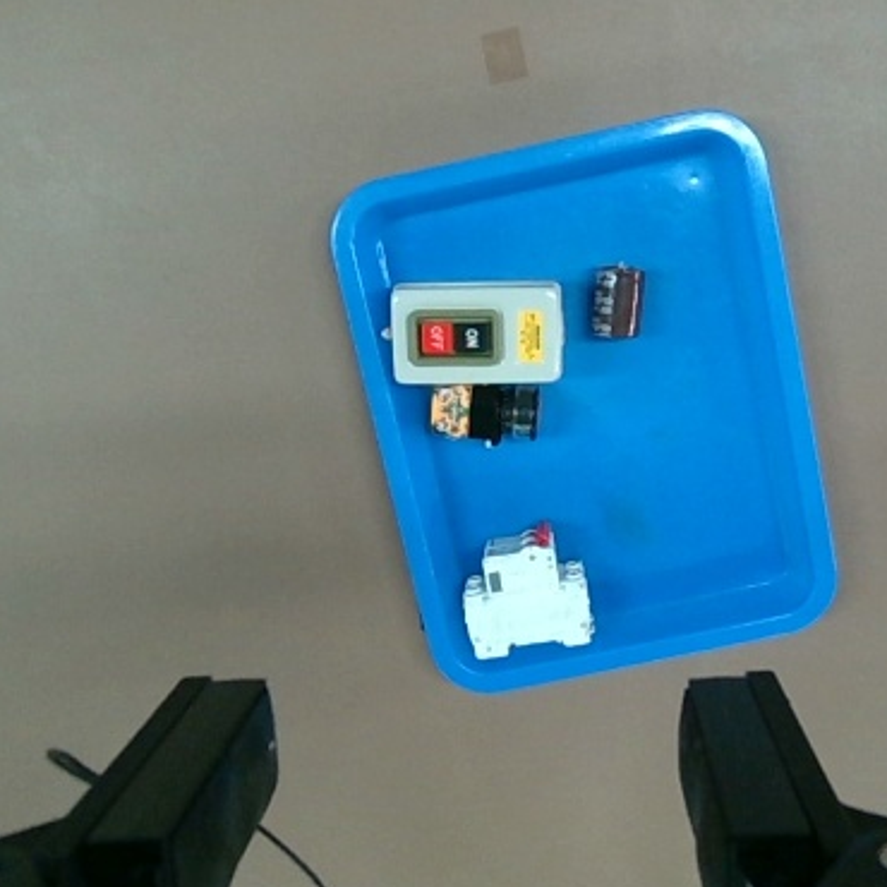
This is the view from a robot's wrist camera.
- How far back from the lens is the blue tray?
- approx. 60.3 cm
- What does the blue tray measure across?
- approx. 26.1 cm
